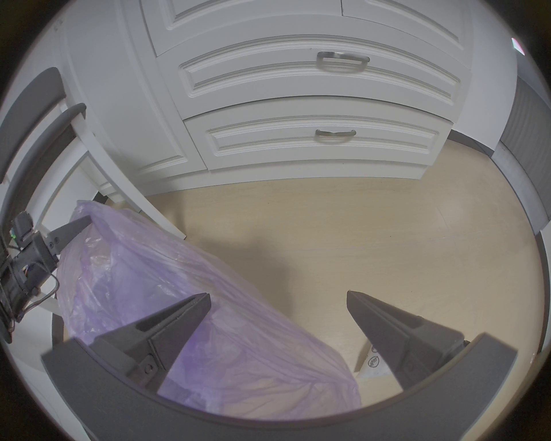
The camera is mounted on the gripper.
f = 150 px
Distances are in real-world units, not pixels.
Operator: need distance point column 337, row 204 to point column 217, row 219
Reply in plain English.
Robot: A straight line from point column 337, row 204 to point column 217, row 219 would be 36.7 centimeters long.
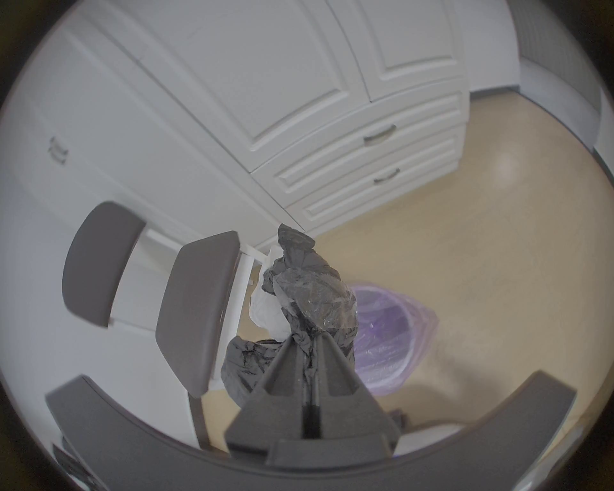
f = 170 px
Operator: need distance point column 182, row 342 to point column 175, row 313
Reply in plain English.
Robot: A straight line from point column 182, row 342 to point column 175, row 313 would be 10.6 centimeters long.
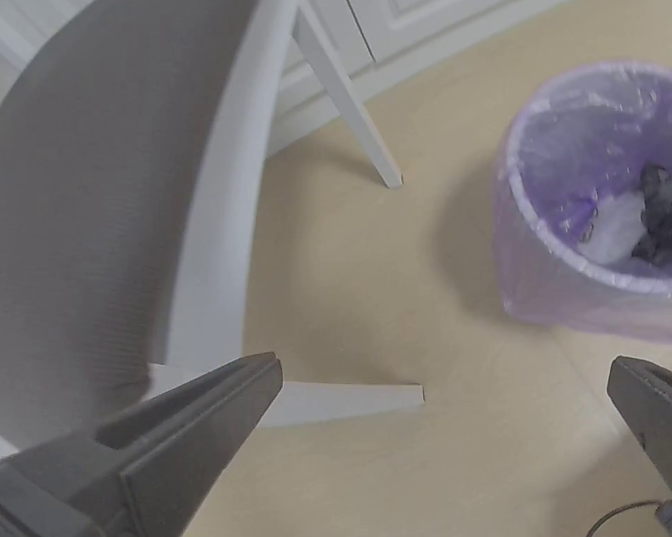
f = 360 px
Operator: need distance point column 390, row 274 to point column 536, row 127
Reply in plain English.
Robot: A straight line from point column 390, row 274 to point column 536, row 127 would be 32.2 centimeters long.
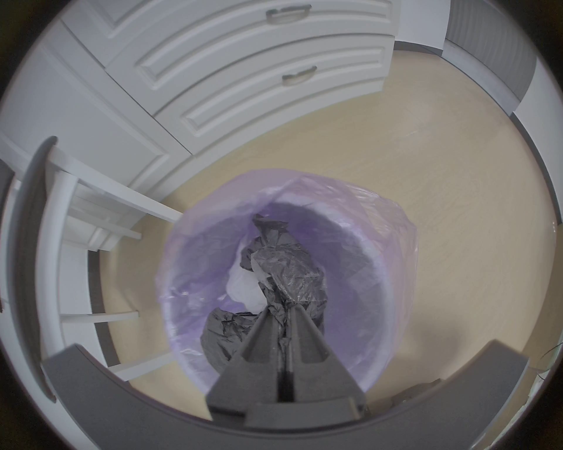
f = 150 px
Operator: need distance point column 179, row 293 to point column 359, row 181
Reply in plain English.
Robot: A straight line from point column 179, row 293 to point column 359, row 181 would be 44.5 centimeters long.
